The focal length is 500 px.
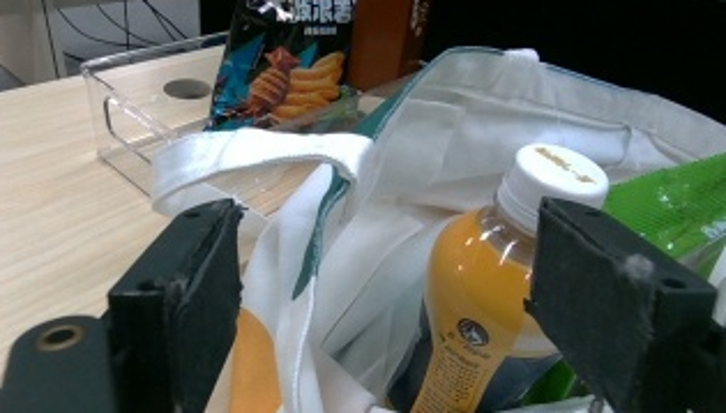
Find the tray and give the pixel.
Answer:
[130, 102]

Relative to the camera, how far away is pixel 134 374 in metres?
0.069

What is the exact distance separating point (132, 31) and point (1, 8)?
2.082 ft

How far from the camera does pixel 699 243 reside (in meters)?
0.204

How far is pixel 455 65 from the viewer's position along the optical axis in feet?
0.906

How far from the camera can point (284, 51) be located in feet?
1.281

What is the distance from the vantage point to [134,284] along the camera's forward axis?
0.069 meters

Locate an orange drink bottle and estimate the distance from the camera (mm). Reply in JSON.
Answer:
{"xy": [482, 289], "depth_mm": 169}

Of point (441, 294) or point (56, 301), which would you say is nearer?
point (441, 294)

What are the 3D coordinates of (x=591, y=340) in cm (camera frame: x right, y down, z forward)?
(3.8, 2.2, 8.4)

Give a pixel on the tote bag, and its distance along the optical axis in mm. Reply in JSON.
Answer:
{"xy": [459, 116], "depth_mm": 316}

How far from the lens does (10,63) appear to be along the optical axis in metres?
1.724

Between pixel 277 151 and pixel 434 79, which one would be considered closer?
pixel 277 151

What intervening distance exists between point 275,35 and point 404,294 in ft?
0.715

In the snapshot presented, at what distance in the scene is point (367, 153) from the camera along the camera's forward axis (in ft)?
0.624

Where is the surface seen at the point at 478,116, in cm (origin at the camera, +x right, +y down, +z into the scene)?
(7.3, -5.8, 32.1)

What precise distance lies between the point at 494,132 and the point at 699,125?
0.442 feet

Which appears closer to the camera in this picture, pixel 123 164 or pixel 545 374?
pixel 545 374

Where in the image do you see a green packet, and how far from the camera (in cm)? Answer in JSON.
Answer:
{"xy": [685, 201], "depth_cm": 20.4}

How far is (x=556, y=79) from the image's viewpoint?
325 millimetres

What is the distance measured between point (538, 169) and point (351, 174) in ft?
0.206
